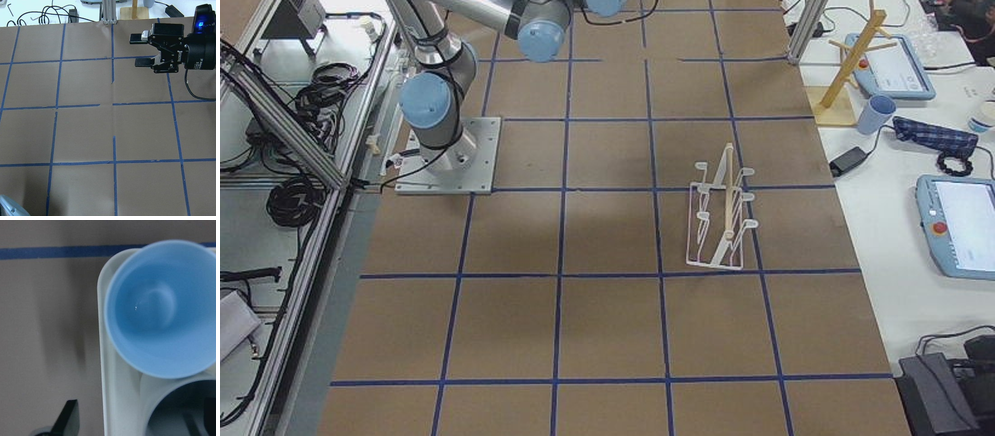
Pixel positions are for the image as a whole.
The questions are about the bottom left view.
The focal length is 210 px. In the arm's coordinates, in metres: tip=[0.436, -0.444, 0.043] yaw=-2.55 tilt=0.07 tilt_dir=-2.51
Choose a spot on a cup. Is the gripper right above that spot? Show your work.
Cup: at (177, 400)
Where the gripper would land: (140, 403)
Error right in the picture ≈ 0.043 m
Error up in the picture ≈ -0.020 m
Picture right, in the arm's axes = (cos(yaw), sin(yaw)) = (cos(-2.55), sin(-2.55)) = (-0.830, -0.558)
Picture up, in the arm's axes = (-sin(yaw), cos(yaw)) = (0.558, -0.830)
Move = error right × picture right + error up × picture up = 0.043 × (-0.830, -0.558) + (-0.020) × (0.558, -0.830) = (-0.047, -0.007) m
New position = tip + move = (0.436, -0.444) + (-0.047, -0.007) = (0.389, -0.451) m
Length of the move = √((-0.047)² + (-0.007)²) = 0.048 m
Lined up (within 0.02 m)? 0.048 ≥ 0.02, so no
